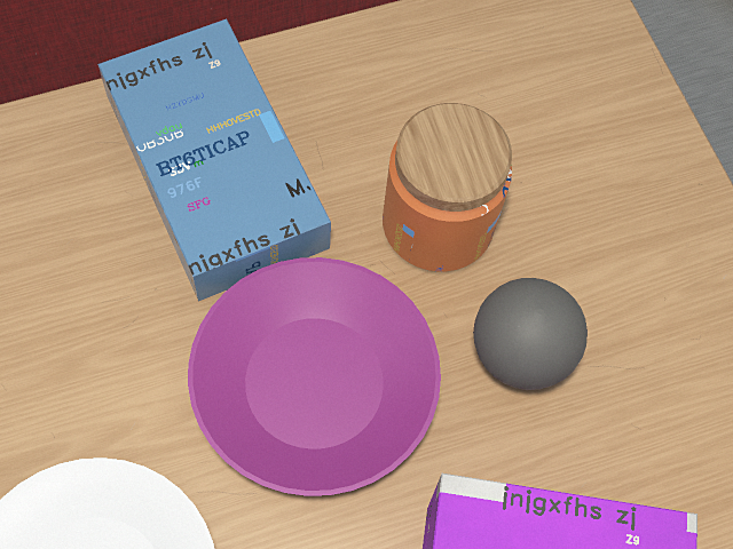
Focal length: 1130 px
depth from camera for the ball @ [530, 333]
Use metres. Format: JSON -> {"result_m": 0.644}
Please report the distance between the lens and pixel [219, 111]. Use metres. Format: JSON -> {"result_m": 0.727}
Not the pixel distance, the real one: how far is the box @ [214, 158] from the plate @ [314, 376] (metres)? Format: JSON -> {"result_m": 0.152}
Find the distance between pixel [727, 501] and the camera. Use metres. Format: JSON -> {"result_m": 0.674}
